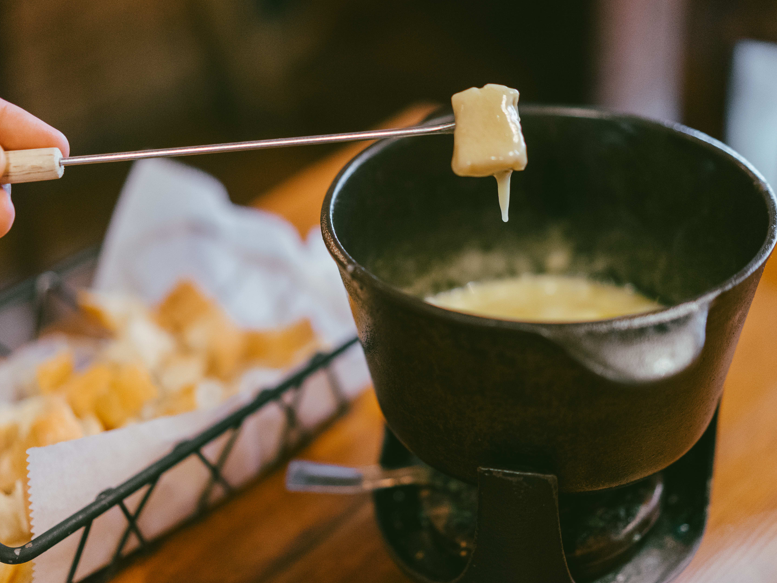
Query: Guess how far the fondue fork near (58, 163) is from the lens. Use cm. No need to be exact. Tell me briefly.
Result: Depth: 41 cm.
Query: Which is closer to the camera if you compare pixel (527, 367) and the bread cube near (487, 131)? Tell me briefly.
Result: Pixel (527, 367), by the look of it.
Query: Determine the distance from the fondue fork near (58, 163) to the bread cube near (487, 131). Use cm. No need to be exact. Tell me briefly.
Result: Roughly 16 cm in a straight line.
